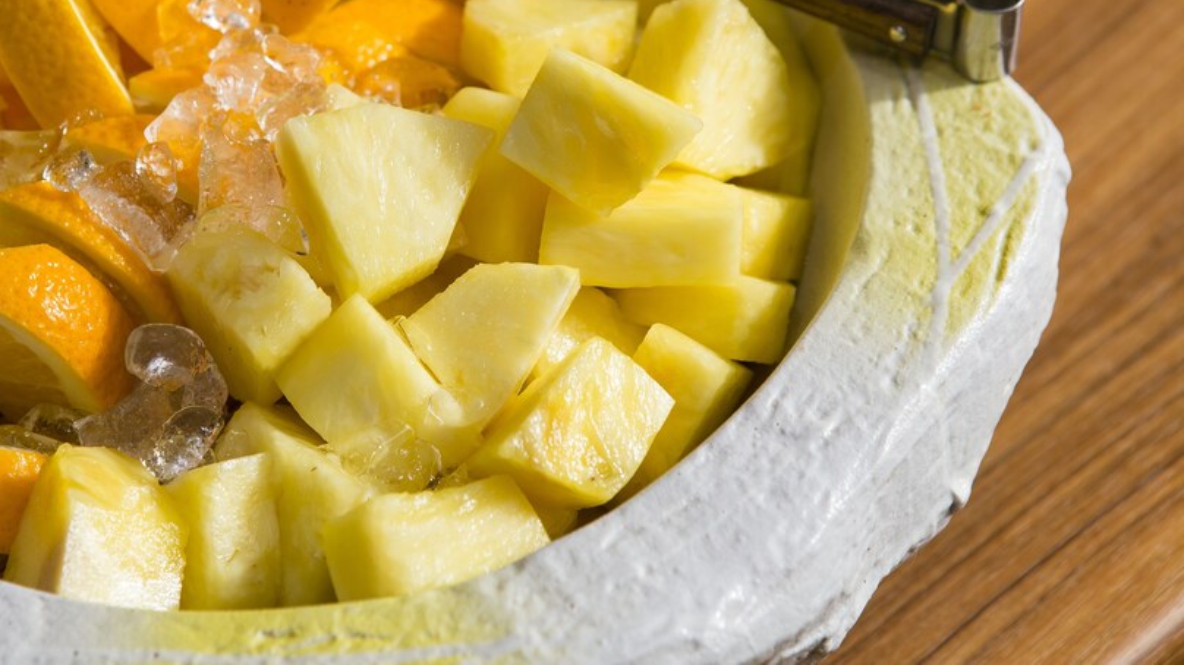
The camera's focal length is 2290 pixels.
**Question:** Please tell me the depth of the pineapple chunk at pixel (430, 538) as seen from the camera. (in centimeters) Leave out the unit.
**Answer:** 42.8

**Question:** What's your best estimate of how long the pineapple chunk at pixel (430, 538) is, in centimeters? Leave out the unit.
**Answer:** 3.9

